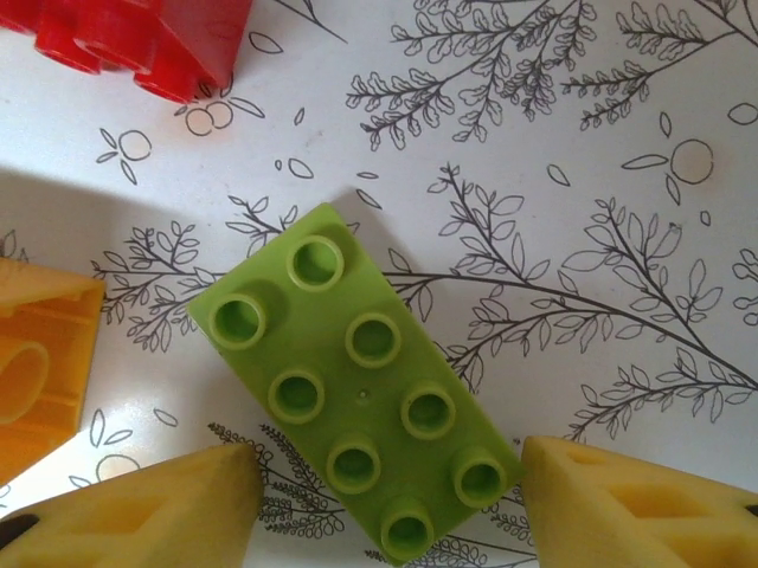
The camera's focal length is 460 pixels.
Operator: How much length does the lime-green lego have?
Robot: about 6.2 cm
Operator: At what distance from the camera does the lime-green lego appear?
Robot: about 8.1 cm
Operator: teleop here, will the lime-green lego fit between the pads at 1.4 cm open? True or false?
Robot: false
